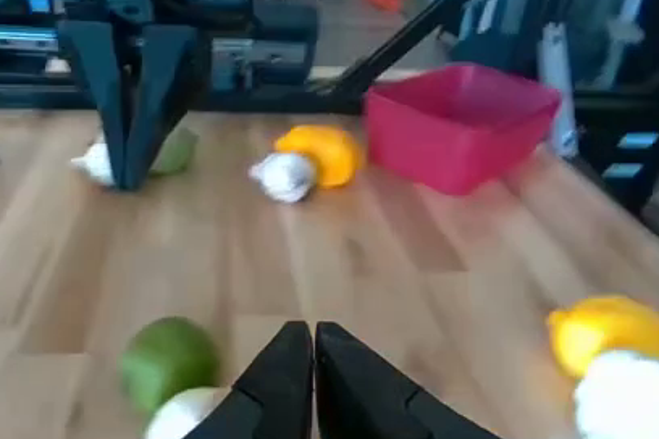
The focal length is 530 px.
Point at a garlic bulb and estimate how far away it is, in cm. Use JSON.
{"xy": [285, 173], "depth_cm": 42.7}
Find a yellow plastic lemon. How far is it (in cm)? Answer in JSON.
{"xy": [608, 323], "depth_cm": 28.6}
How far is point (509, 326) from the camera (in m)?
0.34
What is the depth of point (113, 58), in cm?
24.7
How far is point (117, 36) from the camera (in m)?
0.26
